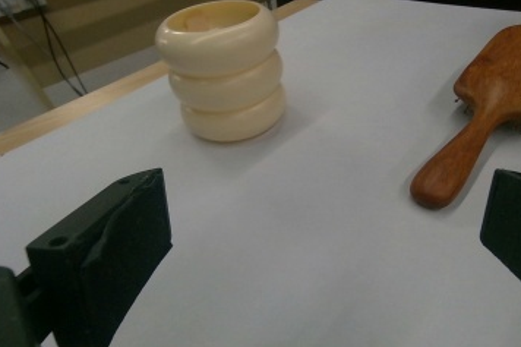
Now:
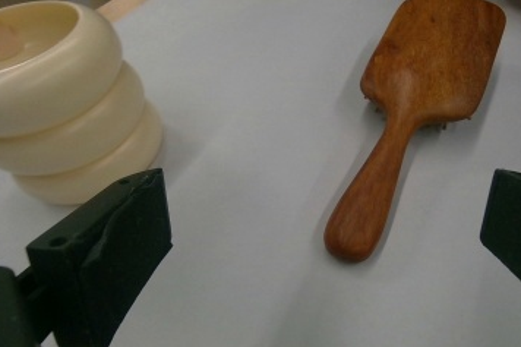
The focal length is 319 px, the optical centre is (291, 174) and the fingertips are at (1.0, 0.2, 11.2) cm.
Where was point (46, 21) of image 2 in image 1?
[229, 15]
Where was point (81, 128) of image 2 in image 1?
[239, 82]
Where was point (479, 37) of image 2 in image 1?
out of view
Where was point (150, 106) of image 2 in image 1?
[281, 86]
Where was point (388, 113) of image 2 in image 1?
[476, 107]
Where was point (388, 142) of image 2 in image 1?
[474, 126]
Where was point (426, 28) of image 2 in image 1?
[520, 48]
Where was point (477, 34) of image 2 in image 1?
out of view
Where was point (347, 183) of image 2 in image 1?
[434, 153]
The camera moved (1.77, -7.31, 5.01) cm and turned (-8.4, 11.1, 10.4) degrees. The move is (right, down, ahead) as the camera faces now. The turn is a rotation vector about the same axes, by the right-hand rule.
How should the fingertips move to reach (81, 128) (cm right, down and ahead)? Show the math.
Same point in image 1: (239, 82)
Lens distortion: small
Corrected for the turn = (239, 82) rotated by (8.4, -11.1, -10.4) degrees = (145, 40)
Disparity in y = 40 - 128 = -88 px
Pixels from centre = 40 - 174 = -134 px
Depth = (focal length * move down - pixels from centre * move ahead) / disparity = (319 * (-7.31) - (-134) * 5.01) / (-88) = (-2331.89 - (-671.34)) / (-88) = -1660.55 / (-88) = 18.9 cm
Right of the camera: about -12.6 cm
Down from the camera: about -2.8 cm
Offset = (right, down, depth) - fingertips = (-12.6, -2.8, 18.9) - (1.0, 0.2, 11.2) = (-13.6, -3.0, 7.7) cm
Between the fingers? no
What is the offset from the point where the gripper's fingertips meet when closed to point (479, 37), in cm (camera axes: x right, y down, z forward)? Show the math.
Same point in image 1: out of view, so can't triangulate
Estimated depth: about 23.0 cm
Right of the camera: about 13.7 cm
Down from the camera: about -10.0 cm
Offset = (right, down, depth) - fingertips = (13.7, -10.0, 23.0) - (1.0, 0.2, 11.2) = (12.7, -10.2, 11.8) cm
Between the fingers? no
